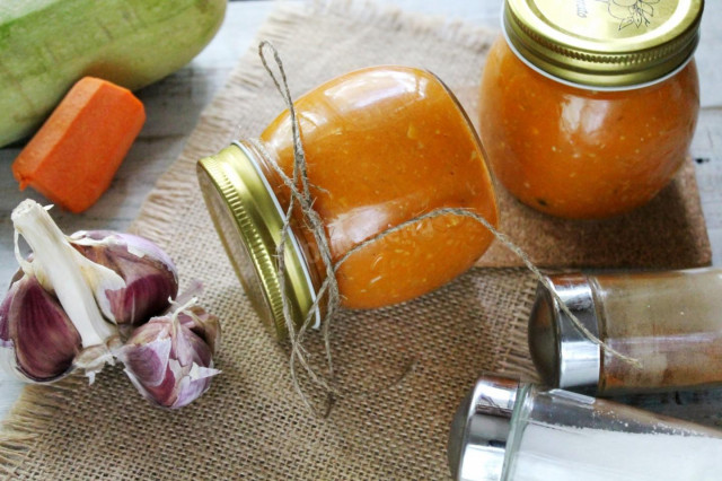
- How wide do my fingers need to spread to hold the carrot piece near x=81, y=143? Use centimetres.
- I'd say 3.6 cm.
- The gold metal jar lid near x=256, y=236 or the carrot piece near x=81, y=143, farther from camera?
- The carrot piece is deeper.
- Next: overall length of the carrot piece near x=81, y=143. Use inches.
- 2.2 in.
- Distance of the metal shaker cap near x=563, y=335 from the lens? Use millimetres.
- I'd estimate 426 mm.
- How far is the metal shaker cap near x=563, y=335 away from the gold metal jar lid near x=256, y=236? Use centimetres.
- roughly 11.4 cm
